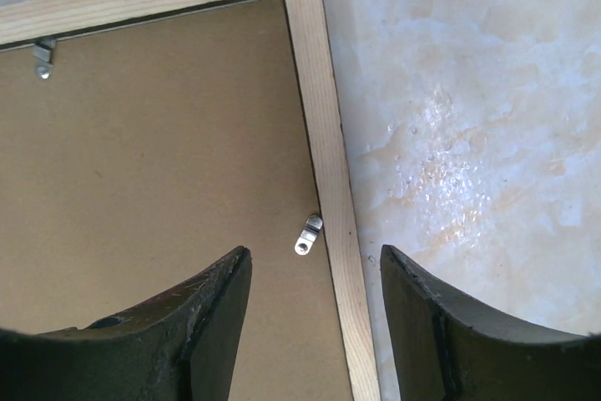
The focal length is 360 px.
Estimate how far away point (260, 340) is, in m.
0.21
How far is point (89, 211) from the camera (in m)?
0.19
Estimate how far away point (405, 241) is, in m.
0.19
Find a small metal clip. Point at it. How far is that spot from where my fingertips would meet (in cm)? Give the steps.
Where the fingertips would meet: pixel (315, 252), depth ≈ 14.9 cm
Small metal clip: pixel (42, 49), depth ≈ 16.5 cm
Forward = object depth - fingertip depth = 16.5 - 14.9 = 1.6 cm
Right of the fingertips ≈ -12.7 cm
Down from the fingertips ≈ -9.2 cm
Total distance = √(forward² + right² + down²) = √(1.6² + (-12.7)² + (-9.2)²) = 15.8 cm
